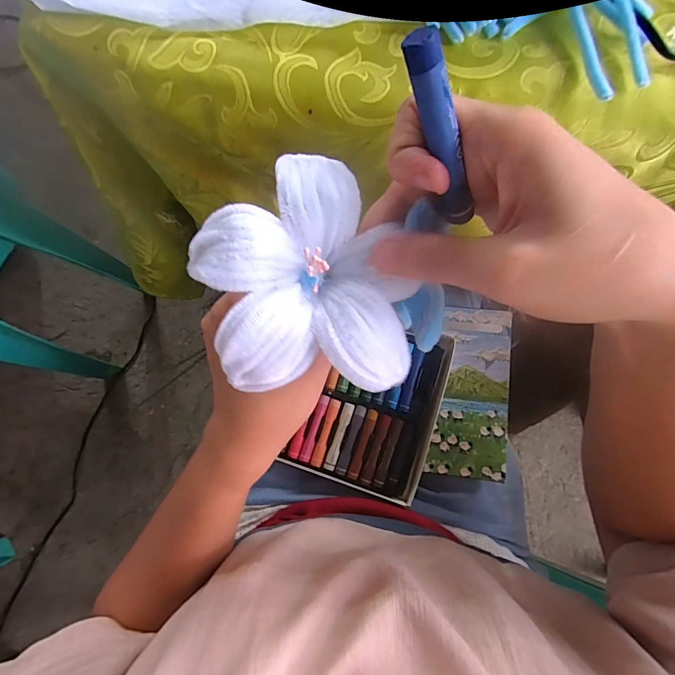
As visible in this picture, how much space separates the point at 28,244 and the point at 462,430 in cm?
72.2

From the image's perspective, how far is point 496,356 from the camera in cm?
39.7

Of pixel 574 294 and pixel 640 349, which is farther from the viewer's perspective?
pixel 640 349

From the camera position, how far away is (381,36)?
0.25 meters

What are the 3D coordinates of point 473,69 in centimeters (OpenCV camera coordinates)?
(8.3, -16.3, 23.7)

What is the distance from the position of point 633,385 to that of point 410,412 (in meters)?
0.22

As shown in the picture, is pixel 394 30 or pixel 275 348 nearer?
pixel 275 348

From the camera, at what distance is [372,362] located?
6.45 inches

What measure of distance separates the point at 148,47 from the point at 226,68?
5.4 centimetres

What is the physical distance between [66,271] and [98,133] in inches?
31.19

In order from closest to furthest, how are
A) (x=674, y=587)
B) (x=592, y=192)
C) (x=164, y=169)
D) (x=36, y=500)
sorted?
(x=592, y=192), (x=674, y=587), (x=164, y=169), (x=36, y=500)

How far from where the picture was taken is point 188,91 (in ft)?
0.82

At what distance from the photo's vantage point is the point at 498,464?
37.5 cm

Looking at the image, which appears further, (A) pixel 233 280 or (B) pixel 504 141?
(A) pixel 233 280

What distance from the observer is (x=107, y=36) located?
0.25 m

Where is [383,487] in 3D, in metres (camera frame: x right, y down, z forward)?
(0.044, 0.143, 0.371)

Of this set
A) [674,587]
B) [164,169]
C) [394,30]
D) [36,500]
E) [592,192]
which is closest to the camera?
[592,192]

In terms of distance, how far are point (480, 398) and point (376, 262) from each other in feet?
0.90

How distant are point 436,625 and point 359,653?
1.61 inches

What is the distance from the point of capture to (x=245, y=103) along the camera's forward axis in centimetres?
24.6

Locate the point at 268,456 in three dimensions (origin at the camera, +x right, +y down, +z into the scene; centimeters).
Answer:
(-3.8, 6.6, 21.7)

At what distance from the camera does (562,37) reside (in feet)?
0.79

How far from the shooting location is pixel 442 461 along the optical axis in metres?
0.38
